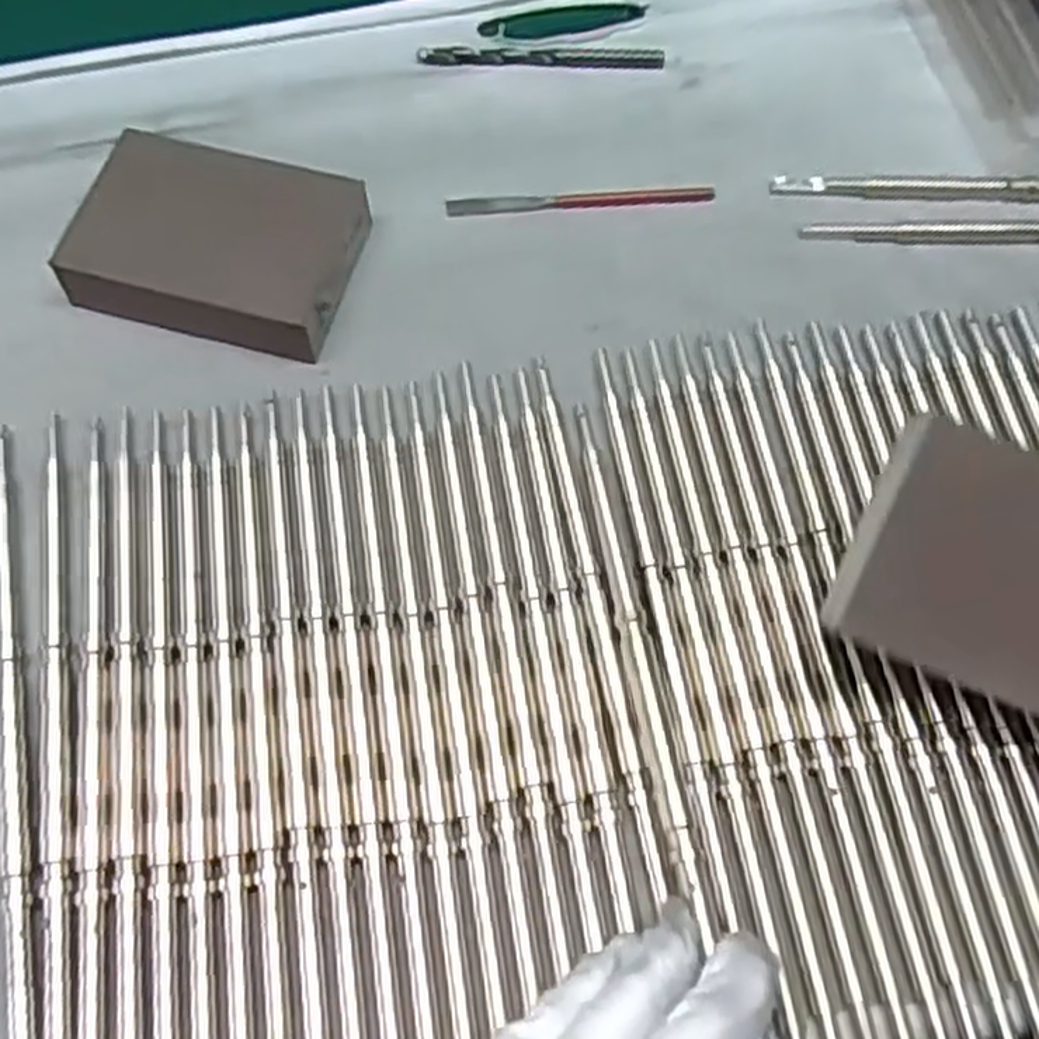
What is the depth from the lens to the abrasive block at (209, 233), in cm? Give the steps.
Opposite edges: (75, 211), (351, 278)
Physical size parallel to the image plane ≈ 10.5 cm
Size in pixels = √((351 - 75)² + (278 - 211)²) = 284 px
Focal length ≈ 1010 px
Distance = focal length × physical size / size in pixels = 1010 × 10.5 / 284 = 37.3 cm
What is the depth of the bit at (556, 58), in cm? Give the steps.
Opposite edges: (416, 56), (666, 59)
Physical size parallel to the image plane ≈ 10.9 cm
Size in pixels = √((666 - 416)² + (59 - 56)²) = 250 px
Distance = focal length × physical size / size in pixels = 1010 × 10.9 / 250 = 44.0 cm
